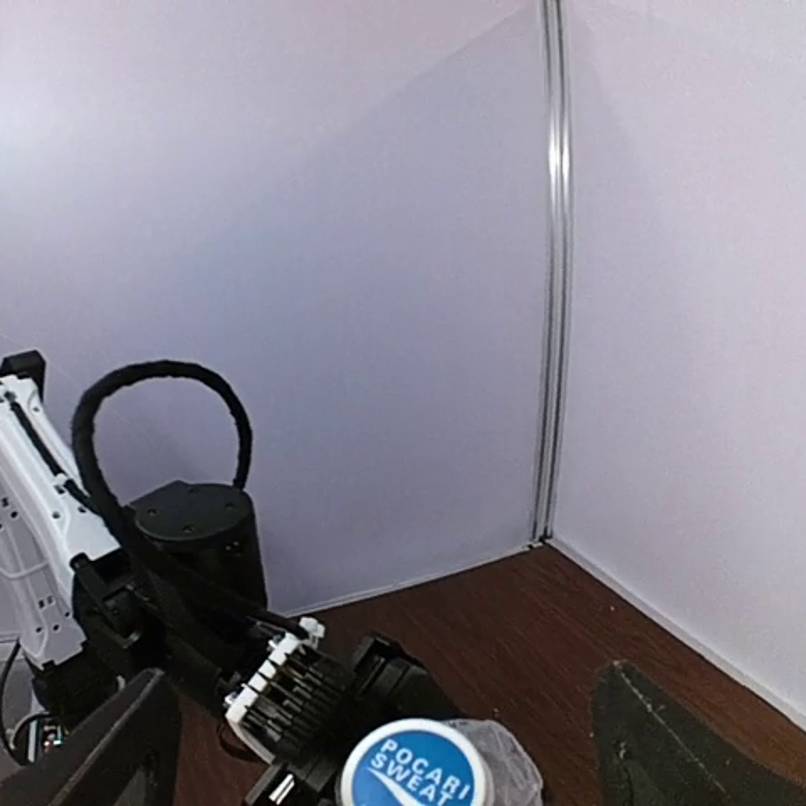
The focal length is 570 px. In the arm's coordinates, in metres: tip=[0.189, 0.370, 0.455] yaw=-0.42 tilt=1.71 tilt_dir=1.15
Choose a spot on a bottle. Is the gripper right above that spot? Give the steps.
Bottle: at (415, 763)
Going straight down, the gripper lands at: (389, 765)
Gap right in the picture ~ 0.005 m
Gap up in the picture ~ 0.000 m
Picture right, in the arm's axes = (cos(yaw), sin(yaw)) = (cos(-0.42), sin(-0.42)) = (0.913, -0.408)
Picture up, in the arm's axes = (-sin(yaw), cos(yaw)) = (0.408, 0.913)
Move = gap right * picture right + gap up * picture up = 0.005 * (0.913, -0.408) + 0.000 * (0.408, 0.913) = (0.005, -0.002) m
Goal = tip + move = (0.189, 0.370) + (0.005, -0.002) = (0.194, 0.368) m
Length of the move = sqrt(0.005**2 + (-0.002)**2) = 0.005 m
Lined up (within 0.02 m)? 0.005 < 0.02, so yes
